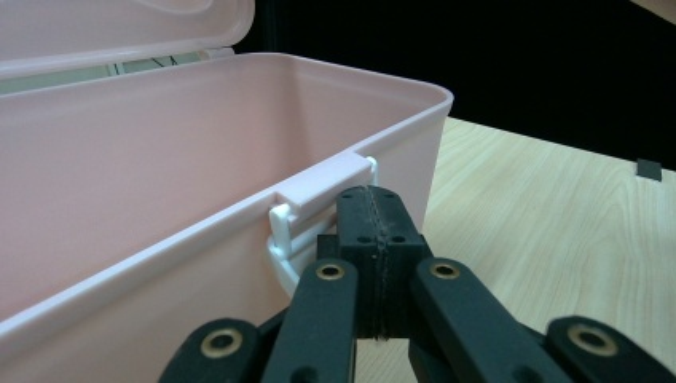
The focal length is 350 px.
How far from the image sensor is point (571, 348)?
0.05m

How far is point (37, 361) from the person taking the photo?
0.210 ft

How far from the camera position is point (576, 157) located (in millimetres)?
401

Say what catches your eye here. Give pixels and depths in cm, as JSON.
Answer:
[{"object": "white latch", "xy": [311, 208], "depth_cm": 8.1}]

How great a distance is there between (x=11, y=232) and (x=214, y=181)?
11.7cm

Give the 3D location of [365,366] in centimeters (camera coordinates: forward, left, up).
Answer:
(18.5, -1.5, -9.4)

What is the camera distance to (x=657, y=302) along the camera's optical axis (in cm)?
22.5

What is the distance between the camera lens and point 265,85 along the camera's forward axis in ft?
0.85

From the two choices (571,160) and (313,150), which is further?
(571,160)

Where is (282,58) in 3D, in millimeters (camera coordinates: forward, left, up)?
(246, 39, 95)

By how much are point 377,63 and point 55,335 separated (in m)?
1.17

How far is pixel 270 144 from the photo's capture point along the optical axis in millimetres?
283

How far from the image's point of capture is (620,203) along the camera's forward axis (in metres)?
0.32

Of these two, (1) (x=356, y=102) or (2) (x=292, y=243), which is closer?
(2) (x=292, y=243)

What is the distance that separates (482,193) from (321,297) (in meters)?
0.31

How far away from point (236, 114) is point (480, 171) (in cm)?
25.7

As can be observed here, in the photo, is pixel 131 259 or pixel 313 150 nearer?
pixel 131 259

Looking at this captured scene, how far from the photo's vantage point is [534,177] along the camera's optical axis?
360 millimetres
